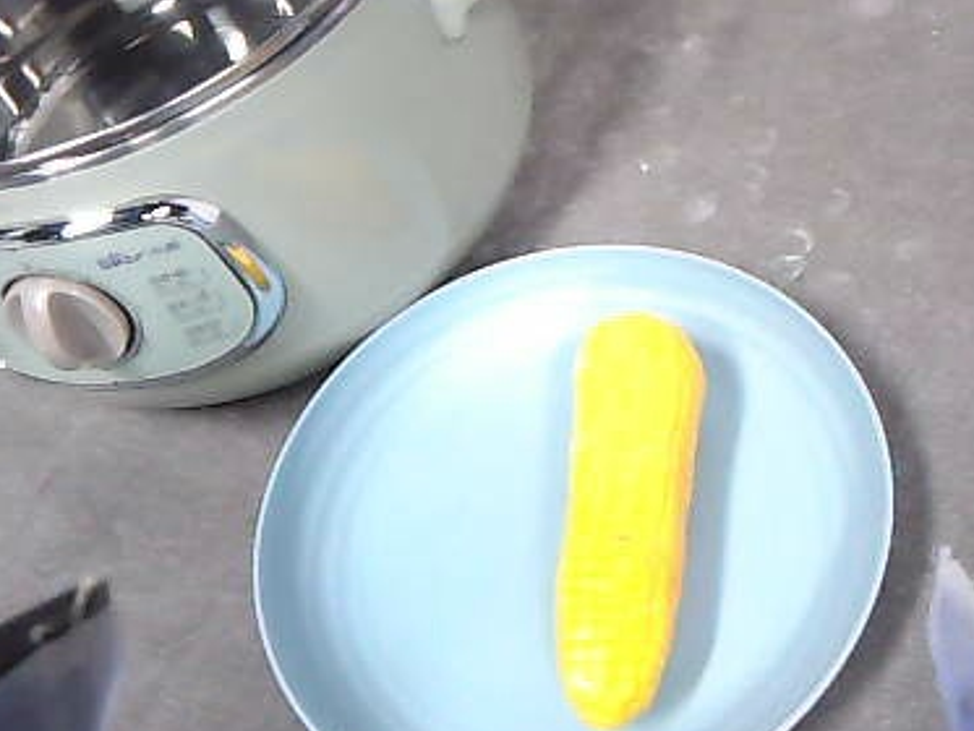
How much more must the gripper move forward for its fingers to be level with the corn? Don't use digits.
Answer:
one hundred eighty-six millimetres
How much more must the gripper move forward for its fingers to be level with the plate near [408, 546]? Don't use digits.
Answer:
two hundred twenty-eight millimetres
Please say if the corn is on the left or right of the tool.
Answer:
right
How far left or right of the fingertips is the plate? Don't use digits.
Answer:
forty-one millimetres left
